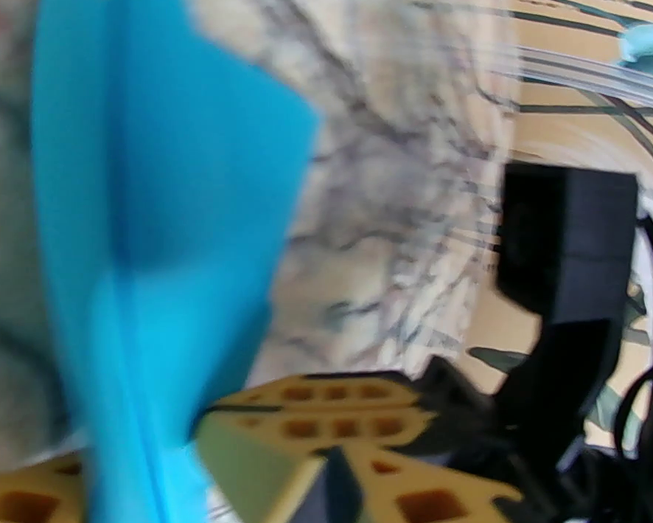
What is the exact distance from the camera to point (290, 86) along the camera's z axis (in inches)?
5.15

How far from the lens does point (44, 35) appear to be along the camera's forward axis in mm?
63

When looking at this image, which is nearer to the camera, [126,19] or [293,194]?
[126,19]

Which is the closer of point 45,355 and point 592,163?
point 45,355

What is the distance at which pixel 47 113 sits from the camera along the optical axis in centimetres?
6.9

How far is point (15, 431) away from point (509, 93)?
0.58m

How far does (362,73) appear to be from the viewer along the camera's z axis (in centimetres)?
17.0

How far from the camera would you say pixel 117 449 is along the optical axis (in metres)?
0.10

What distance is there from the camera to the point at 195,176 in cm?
10.3

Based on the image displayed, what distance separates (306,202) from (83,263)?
84mm

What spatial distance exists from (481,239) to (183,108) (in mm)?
494

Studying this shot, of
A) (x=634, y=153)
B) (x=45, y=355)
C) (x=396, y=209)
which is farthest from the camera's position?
(x=634, y=153)

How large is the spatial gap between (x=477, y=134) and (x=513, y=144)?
338 mm

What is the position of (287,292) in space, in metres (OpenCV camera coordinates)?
(-0.013, 0.010, 0.161)

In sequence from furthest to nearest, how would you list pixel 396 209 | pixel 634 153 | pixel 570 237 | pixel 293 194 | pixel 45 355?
pixel 634 153 > pixel 396 209 > pixel 293 194 > pixel 570 237 > pixel 45 355

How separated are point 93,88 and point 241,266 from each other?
0.211ft

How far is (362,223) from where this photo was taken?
8.07 inches

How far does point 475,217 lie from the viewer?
0.46 meters

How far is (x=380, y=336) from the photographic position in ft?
0.91

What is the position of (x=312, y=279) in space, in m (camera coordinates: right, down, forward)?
(-0.005, 0.006, 0.175)

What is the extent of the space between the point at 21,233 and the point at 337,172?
117 millimetres

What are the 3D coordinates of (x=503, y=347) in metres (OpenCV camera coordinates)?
(0.270, 0.129, 0.691)
